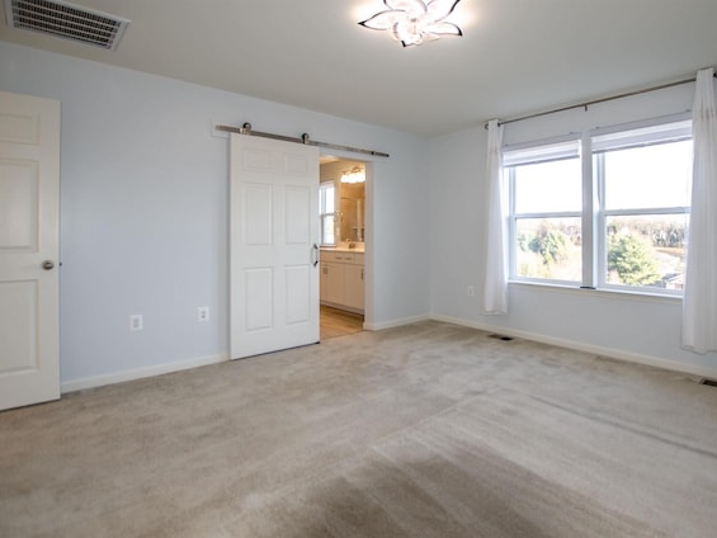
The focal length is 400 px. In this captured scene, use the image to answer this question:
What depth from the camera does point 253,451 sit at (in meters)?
2.20

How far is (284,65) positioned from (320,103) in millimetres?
903

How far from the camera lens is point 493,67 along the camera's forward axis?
3163mm

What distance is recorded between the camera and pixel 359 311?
19.8 ft

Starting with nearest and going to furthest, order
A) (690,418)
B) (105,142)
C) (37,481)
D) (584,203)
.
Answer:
(37,481), (690,418), (105,142), (584,203)

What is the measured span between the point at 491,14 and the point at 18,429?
12.5 feet

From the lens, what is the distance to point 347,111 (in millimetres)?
4296

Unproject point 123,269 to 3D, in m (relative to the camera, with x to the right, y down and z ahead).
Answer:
(-1.88, 0.01, 3.31)

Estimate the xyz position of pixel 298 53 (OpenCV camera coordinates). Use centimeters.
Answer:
(-43, -159, 298)

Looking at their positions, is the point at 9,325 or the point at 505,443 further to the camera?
the point at 9,325

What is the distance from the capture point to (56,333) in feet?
9.55

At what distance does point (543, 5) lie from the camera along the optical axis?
2297mm

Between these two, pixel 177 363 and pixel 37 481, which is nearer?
pixel 37 481

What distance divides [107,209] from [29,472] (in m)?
1.91

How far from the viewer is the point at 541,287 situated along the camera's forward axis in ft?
14.3

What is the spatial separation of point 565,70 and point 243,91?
9.20 feet

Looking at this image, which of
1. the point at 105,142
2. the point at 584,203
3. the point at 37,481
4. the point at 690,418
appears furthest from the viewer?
the point at 584,203

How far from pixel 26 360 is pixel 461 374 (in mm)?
3186

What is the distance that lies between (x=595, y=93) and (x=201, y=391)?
4.29 m

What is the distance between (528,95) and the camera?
3765mm

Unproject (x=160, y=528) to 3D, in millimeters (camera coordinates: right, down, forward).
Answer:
(-782, 1029, 1627)

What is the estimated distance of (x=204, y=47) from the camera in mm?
2899

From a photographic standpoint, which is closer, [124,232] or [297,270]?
[124,232]
